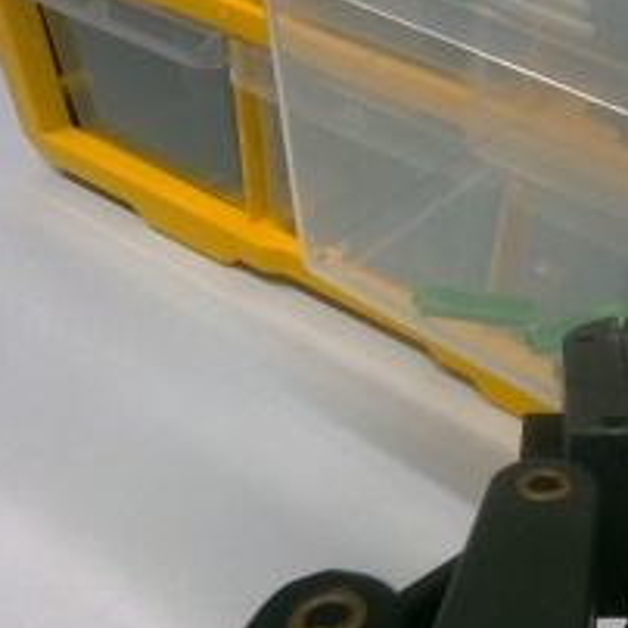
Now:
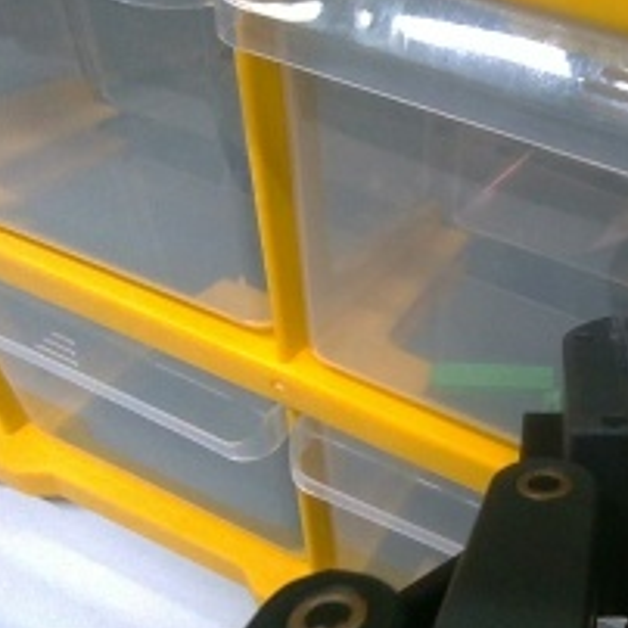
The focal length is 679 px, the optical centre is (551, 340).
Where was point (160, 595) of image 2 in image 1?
[356, 347]
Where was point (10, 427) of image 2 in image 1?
[254, 216]
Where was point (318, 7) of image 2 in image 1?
out of view
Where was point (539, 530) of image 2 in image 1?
on the gripper
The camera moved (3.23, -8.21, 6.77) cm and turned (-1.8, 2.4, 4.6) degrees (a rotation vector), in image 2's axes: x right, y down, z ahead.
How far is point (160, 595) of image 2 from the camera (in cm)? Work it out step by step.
In image 1: (356, 347)
Lens distortion: small
Corrected for the turn = (356, 347) rotated by (1.8, -2.4, -4.6) degrees = (325, 343)
Shift in y = 343 - 595 = -252 px
Pixels from centre = 343 - 340 = 3 px
Depth = (focal length * move down - pixels from centre * move ahead) / shift = (679 * (-8.21) - 3 * 6.77) / (-252) = (-5574.59 - 20.31) / (-252) = -5594.9 / (-252) = 22.2 cm
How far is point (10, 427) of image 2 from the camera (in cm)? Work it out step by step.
In image 1: (254, 216)
Lens distortion: too large to triangulate
Estimated depth ≈ 22.5 cm
